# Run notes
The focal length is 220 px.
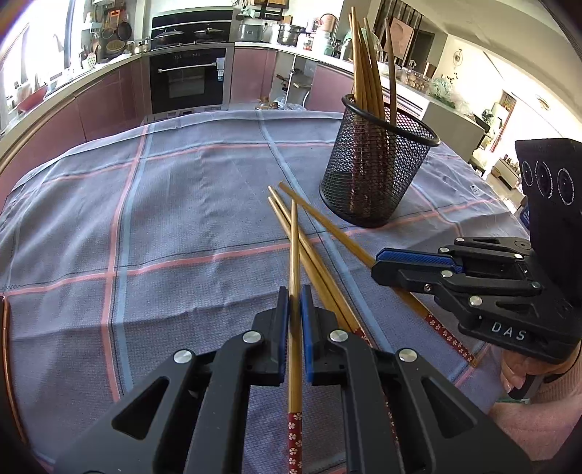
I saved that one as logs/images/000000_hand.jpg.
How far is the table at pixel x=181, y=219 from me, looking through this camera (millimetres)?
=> 164
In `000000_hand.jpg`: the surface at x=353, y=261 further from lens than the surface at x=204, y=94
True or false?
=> false
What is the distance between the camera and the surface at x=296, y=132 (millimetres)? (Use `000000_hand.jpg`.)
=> 294
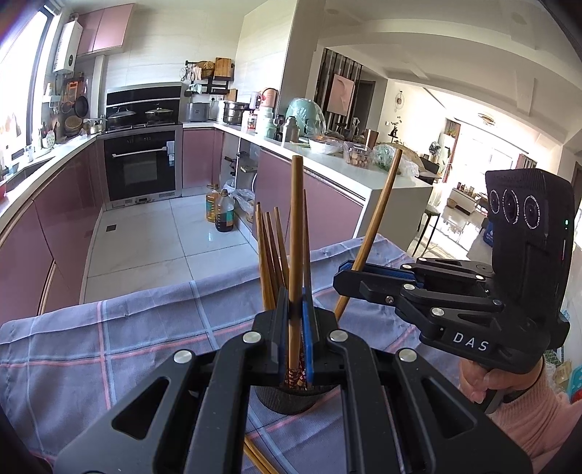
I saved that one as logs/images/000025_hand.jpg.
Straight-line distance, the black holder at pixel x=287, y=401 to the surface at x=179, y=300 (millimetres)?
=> 219
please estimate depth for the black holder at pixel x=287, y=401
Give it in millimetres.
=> 174
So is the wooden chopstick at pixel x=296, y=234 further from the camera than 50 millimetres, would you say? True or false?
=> true
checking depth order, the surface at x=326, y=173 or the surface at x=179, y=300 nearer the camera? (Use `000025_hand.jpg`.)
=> surface at x=179, y=300
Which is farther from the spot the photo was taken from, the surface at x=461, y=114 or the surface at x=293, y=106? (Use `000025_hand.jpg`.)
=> surface at x=461, y=114
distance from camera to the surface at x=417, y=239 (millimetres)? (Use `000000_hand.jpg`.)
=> 198
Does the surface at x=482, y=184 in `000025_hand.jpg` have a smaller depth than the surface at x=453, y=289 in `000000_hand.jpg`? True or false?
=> false
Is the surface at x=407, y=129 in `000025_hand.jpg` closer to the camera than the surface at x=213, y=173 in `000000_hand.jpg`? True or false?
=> false
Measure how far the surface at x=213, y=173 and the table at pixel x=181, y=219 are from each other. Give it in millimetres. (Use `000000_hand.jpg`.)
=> 66
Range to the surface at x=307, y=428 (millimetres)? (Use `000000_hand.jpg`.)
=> 88
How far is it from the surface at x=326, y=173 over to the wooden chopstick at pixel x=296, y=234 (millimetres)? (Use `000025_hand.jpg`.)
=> 794
